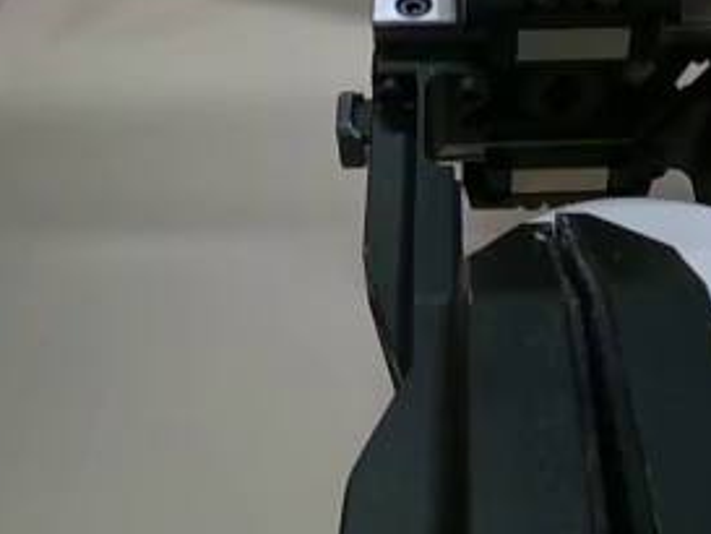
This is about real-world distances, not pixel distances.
spatial distance the spot at pixel (118,45) to the spot at pixel (662,40): 17.6 cm
depth to the spot at pixel (183,102): 27.8 cm
the spot at pixel (9,261) z distance from camera: 25.4 cm
the spot at pixel (123,3) camera distance: 30.0 cm
closest to lens, the spot at pixel (19,168) or the spot at pixel (662,40): the spot at pixel (662,40)
depth of the spot at pixel (118,45): 29.1 cm
the spot at pixel (615,347) camera depth: 6.7 cm
spatial distance the spot at pixel (123,3) to the spot at pixel (615,347): 26.2 cm
